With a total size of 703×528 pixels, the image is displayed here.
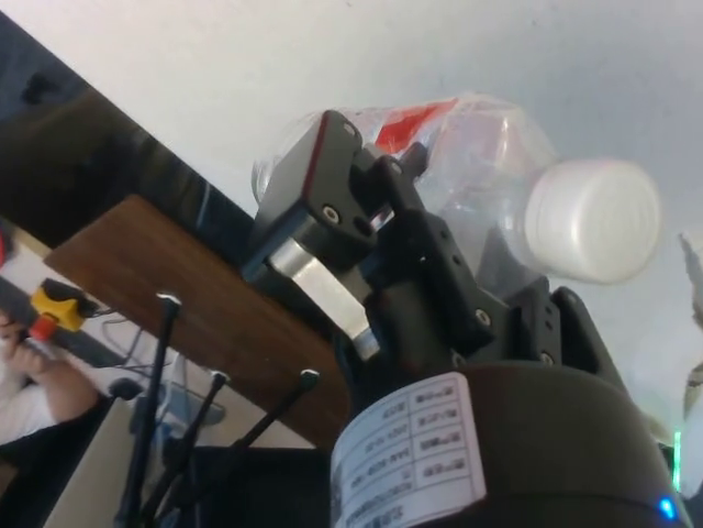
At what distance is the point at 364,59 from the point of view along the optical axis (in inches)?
19.21

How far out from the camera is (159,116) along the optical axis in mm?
627

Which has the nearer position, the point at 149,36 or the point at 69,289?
the point at 149,36

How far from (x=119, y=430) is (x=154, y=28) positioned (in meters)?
0.933

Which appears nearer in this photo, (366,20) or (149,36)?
(366,20)

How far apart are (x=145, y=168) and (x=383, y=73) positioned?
1.043 meters

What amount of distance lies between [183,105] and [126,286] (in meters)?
0.548

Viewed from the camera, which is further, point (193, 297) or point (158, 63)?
point (193, 297)

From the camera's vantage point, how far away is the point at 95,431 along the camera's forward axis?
128.4 centimetres

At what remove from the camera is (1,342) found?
4.906ft

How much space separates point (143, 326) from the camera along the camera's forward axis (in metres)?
1.193

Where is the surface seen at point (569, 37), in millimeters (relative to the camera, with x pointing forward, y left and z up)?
(417, -134, 147)

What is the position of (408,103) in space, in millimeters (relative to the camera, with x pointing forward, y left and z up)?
(506, -41, 130)

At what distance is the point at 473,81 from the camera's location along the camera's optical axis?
46.9cm

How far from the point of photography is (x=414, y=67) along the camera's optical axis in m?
0.478

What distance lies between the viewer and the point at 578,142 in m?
0.480
